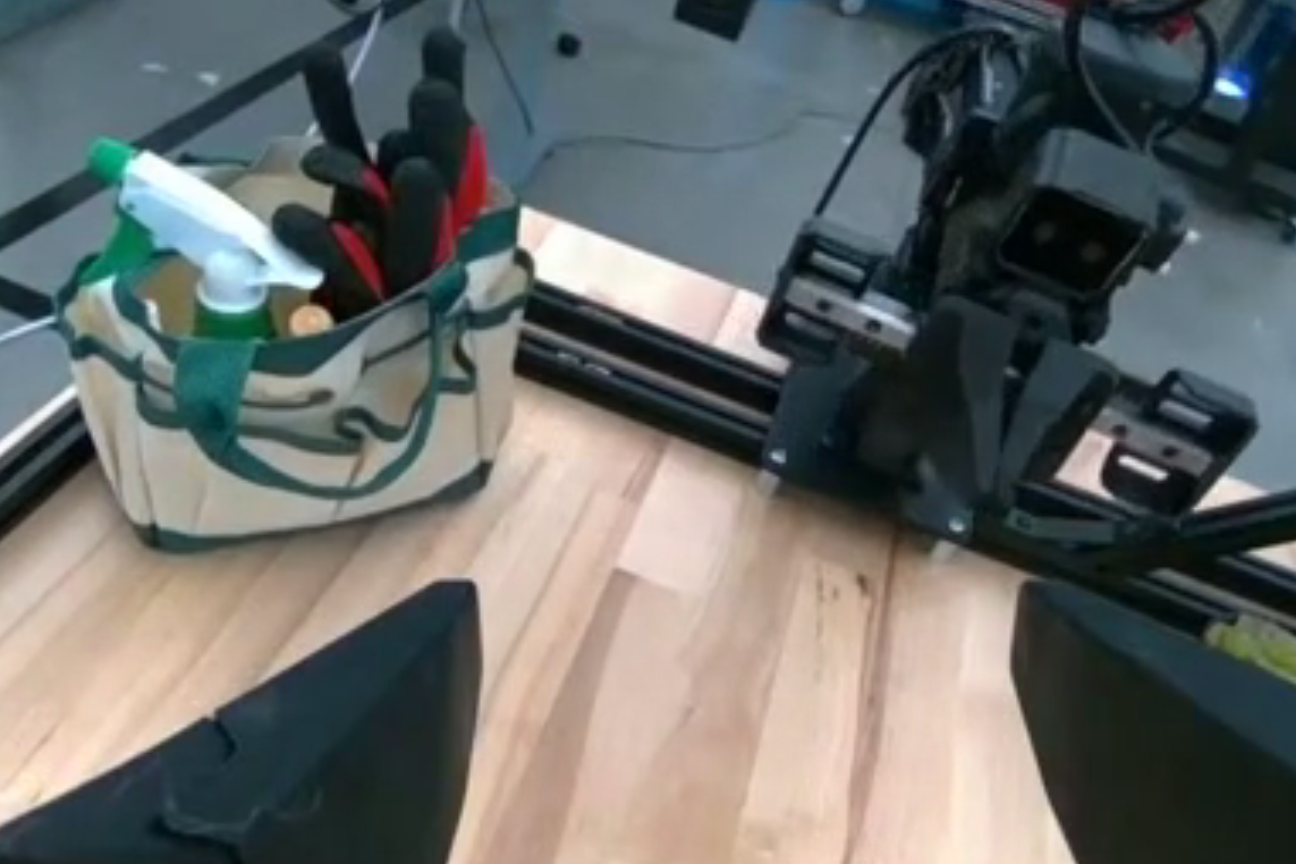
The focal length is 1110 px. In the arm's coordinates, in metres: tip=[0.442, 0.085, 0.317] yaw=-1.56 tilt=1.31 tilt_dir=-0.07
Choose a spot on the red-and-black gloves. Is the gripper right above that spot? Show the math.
Red-and-black gloves: pixel (416, 168)
Where the gripper would land: below the picture
Gap right in the picture ≈ -0.080 m
Gap up in the picture ≈ 0.344 m
Picture right, in the arm's axes = (cos(yaw), sin(yaw)) = (cos(-1.56), sin(-1.56)) = (0.011, -1.000)
Picture up, in the arm's axes = (-sin(yaw), cos(yaw)) = (1.000, 0.011)
Move = gap right × picture right + gap up × picture up = -0.080 × (0.011, -1.000) + 0.344 × (1.000, 0.011) = (0.343, 0.084) m
New position = tip + move = (0.442, 0.085) + (0.343, 0.084) = (0.785, 0.169) m
Distance to move = √(0.343² + 0.084²) = 0.353 m
Lined up (within 0.02 m)? 0.353 ≥ 0.02, so no
